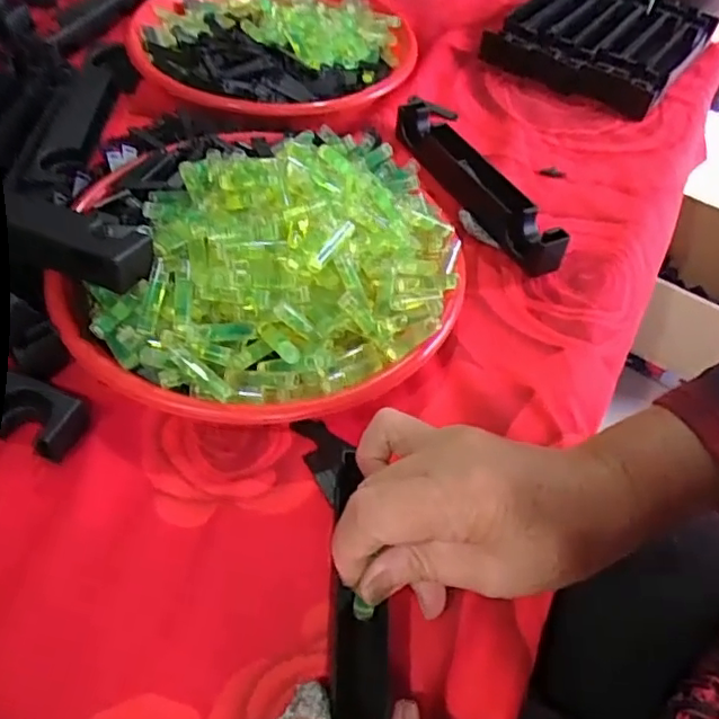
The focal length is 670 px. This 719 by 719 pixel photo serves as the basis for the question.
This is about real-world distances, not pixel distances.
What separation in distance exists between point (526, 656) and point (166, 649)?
0.173 m

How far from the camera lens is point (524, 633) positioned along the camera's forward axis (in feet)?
1.096

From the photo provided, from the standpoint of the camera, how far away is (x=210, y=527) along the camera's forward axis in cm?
34.5

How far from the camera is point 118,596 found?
32.5 centimetres

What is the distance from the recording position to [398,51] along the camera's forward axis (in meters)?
0.603

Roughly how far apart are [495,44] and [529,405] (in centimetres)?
38.6

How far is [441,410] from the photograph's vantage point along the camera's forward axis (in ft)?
1.316

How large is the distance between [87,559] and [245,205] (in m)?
0.212

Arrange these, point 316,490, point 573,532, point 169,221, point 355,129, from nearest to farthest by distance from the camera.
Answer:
point 573,532
point 316,490
point 169,221
point 355,129

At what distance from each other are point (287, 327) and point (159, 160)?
174mm

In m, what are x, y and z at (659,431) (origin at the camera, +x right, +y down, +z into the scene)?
(0.135, 0.032, 0.303)

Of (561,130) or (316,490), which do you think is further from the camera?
(561,130)

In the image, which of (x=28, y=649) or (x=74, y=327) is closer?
(x=28, y=649)

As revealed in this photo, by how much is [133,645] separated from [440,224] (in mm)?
298

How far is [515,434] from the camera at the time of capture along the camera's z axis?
395mm

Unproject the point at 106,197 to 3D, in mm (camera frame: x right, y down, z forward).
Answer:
(-165, -106, 440)

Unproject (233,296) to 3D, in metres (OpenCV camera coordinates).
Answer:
(-0.069, -0.034, 0.371)

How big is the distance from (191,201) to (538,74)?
385 millimetres

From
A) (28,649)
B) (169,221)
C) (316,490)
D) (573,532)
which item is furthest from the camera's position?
(169,221)

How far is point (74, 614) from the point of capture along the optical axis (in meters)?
0.319

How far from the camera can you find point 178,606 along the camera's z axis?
0.324 metres

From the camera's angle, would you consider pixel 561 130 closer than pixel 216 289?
No

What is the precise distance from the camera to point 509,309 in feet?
1.497
